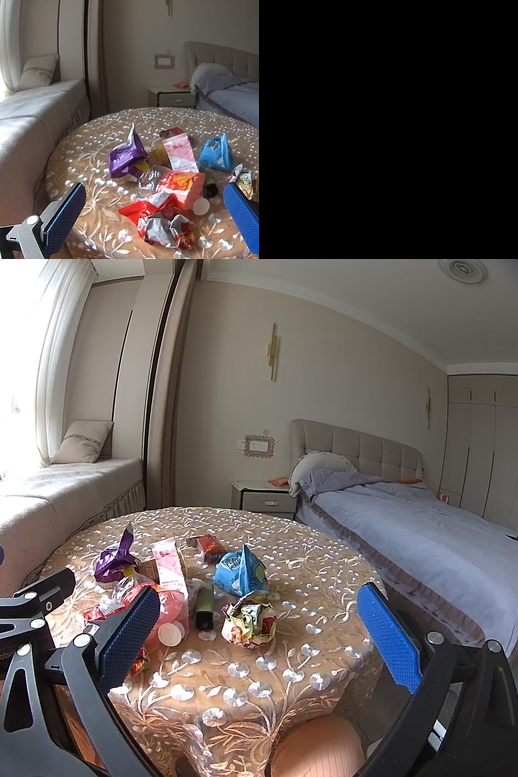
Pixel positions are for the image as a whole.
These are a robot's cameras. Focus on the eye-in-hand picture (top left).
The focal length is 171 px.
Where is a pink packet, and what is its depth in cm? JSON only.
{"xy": [180, 155], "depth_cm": 31.3}
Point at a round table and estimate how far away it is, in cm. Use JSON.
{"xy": [249, 144], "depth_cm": 49.6}
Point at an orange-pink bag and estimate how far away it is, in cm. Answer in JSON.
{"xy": [182, 185], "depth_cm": 24.7}
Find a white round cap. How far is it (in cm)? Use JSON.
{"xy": [200, 206], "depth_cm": 25.4}
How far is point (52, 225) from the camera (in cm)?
6.5
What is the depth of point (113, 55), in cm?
179.2
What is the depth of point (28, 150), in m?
0.32
